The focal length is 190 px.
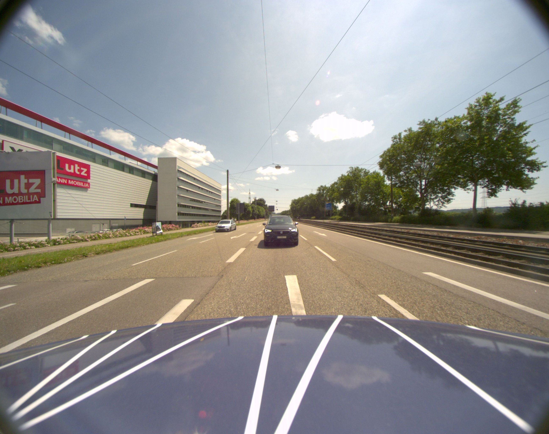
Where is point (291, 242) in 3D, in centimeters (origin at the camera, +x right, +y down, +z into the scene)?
(84, 122, 1006)

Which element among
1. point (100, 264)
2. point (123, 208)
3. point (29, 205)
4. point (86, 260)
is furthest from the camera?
point (123, 208)

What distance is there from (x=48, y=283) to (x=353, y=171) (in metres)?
62.8

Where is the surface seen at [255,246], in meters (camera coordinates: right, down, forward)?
(-1.14, 1.54, 10.96)

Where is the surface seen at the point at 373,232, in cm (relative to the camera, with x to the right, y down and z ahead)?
(918, 125, 1798)

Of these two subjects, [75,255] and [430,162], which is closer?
[75,255]

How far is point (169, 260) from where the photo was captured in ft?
26.1

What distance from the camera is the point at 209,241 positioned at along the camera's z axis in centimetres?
1404

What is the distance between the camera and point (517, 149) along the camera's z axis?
21019 mm

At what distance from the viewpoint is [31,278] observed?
605 centimetres

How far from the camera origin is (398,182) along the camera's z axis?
131 ft

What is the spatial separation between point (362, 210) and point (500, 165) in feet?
115

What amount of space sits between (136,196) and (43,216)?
7658 centimetres

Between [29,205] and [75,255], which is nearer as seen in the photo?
[75,255]

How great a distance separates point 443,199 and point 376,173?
967 inches

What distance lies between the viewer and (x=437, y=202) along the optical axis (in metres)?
35.3

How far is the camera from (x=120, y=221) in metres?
68.8

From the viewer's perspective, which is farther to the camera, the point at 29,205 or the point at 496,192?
the point at 496,192

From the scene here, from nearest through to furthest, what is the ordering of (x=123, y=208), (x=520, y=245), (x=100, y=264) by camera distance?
1. (x=100, y=264)
2. (x=520, y=245)
3. (x=123, y=208)

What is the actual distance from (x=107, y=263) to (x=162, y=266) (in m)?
2.84

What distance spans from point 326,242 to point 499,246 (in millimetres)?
8740

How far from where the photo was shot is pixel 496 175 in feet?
82.5

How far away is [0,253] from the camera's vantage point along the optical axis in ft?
31.8
